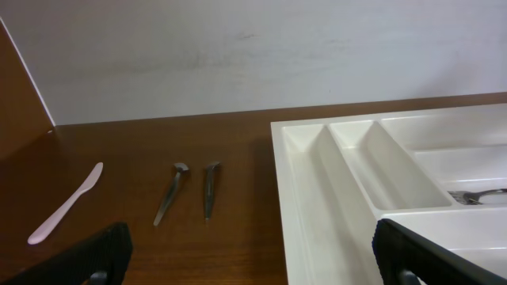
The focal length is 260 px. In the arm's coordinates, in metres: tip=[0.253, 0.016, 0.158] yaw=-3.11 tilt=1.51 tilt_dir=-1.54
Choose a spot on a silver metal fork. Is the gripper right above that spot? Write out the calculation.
Silver metal fork: pixel (465, 197)
Spot straight below the gripper: below the picture
Offset right in the picture: about 0.252 m
Offset up in the picture: about 0.177 m
Picture right, in the arm's axes = (cos(yaw), sin(yaw)) = (cos(-3.11), sin(-3.11)) = (-1.000, -0.032)
Picture up, in the arm's axes = (-sin(yaw), cos(yaw)) = (0.032, -1.000)
Move = offset right * picture right + offset up * picture up = 0.252 * (-1.000, -0.032) + 0.177 * (0.032, -1.000) = (-0.246, -0.185) m
New position = tip + move = (0.253, 0.016) + (-0.246, -0.185) = (0.007, -0.169) m
Distance to move = sqrt((-0.246)^2 + (-0.185)^2) = 0.308 m
Lined up (within 0.02 m)? 0.308 >= 0.02, so no
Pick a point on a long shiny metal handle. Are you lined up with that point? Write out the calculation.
Long shiny metal handle: pixel (169, 196)
Spot straight below the gripper: below the picture
Offset right in the picture: about -0.135 m
Offset up in the picture: about 0.216 m
Picture right, in the arm's axes = (cos(yaw), sin(yaw)) = (cos(-3.11), sin(-3.11)) = (-1.000, -0.032)
Picture up, in the arm's axes = (-sin(yaw), cos(yaw)) = (0.032, -1.000)
Move = offset right * picture right + offset up * picture up = -0.135 * (-1.000, -0.032) + 0.216 * (0.032, -1.000) = (0.142, -0.212) m
New position = tip + move = (0.253, 0.016) + (0.142, -0.212) = (0.395, -0.196) m
Distance to move = sqrt(0.142^2 + (-0.212)^2) = 0.255 m
Lined up (within 0.02 m)? 0.255 >= 0.02, so no
